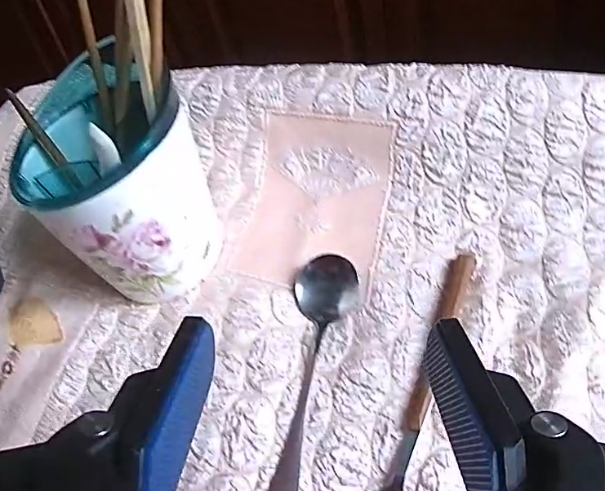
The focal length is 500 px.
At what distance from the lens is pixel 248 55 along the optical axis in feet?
3.327

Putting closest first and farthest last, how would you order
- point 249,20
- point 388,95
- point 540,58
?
point 388,95, point 540,58, point 249,20

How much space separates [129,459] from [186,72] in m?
0.399

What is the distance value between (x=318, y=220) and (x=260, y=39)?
2.485ft

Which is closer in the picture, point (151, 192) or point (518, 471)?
point (518, 471)

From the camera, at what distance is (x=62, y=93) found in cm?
30.7

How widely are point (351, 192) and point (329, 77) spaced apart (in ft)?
0.307

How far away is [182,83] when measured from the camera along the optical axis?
409 millimetres

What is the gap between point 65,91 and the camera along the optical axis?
1.010 feet

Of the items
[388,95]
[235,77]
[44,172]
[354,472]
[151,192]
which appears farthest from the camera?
[235,77]

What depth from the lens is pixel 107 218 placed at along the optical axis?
0.849 feet

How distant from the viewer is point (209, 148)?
395mm

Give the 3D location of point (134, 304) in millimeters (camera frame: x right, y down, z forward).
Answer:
(-120, 44, 344)

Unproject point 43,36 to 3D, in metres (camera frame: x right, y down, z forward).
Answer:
(-0.666, -0.515, 1.074)

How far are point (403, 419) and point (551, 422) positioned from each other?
0.183m

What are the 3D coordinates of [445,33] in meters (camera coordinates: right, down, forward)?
(0.270, -0.396, 0.857)

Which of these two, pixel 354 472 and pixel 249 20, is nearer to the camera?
pixel 354 472

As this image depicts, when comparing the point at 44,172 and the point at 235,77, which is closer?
the point at 44,172

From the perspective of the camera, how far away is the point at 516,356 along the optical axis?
256 mm

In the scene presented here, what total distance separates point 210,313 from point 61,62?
3.674 ft

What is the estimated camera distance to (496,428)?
0.260ft

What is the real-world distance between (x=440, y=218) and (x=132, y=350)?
22.0cm

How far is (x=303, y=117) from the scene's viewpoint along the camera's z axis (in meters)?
0.367
